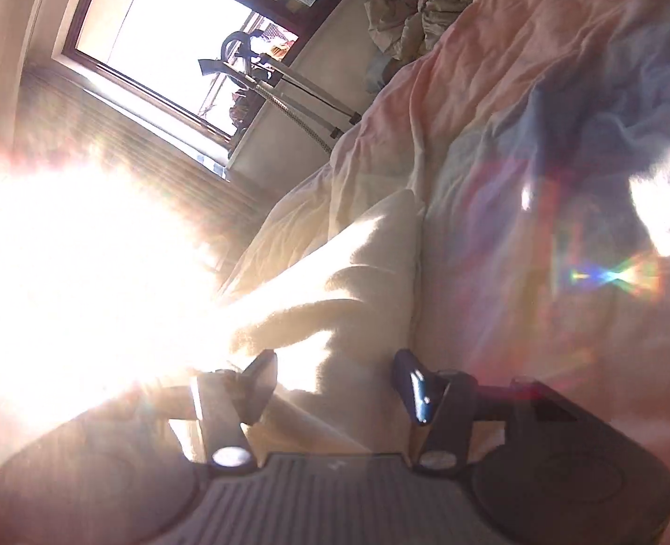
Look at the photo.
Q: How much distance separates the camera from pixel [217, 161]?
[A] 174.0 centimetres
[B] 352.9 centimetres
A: [A] 174.0 centimetres
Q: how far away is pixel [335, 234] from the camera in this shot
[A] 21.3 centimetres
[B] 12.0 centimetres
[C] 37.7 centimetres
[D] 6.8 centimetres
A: [C] 37.7 centimetres
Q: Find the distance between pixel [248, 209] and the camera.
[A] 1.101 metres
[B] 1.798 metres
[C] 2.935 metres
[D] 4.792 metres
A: [B] 1.798 metres
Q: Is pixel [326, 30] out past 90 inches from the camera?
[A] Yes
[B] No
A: [B] No
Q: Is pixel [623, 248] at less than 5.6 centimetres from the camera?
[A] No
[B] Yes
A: [A] No
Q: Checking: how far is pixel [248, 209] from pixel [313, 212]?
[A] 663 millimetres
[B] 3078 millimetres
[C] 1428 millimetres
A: [C] 1428 millimetres
